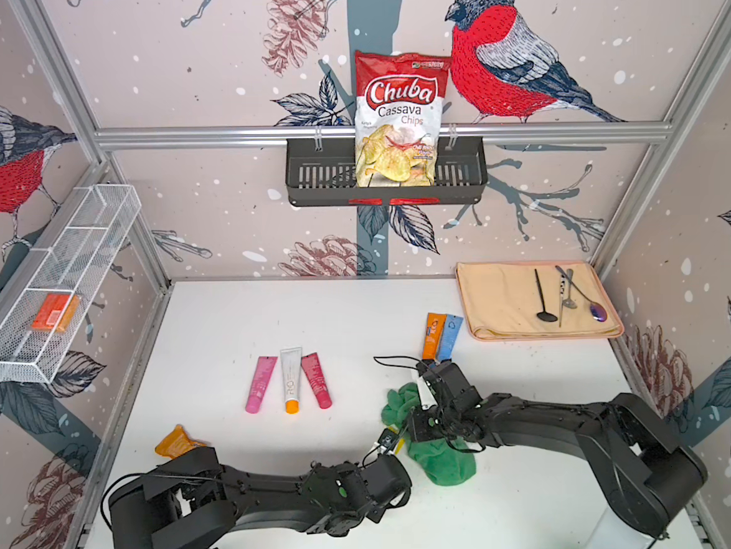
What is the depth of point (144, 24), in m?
0.821
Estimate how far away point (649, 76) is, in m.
0.891
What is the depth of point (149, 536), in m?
0.439
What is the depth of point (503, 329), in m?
1.112
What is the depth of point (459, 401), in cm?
74.9
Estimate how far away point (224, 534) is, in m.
0.437
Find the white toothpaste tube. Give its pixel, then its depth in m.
(291, 358), 1.057 m
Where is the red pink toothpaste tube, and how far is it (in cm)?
(311, 362), 105.1 cm
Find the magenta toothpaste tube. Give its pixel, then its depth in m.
(266, 364), 1.055 m
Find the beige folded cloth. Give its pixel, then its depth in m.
(500, 300), 1.183 m
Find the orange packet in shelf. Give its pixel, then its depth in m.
(55, 313), 0.722 m
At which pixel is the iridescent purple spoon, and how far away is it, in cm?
(599, 313), 114.0 cm
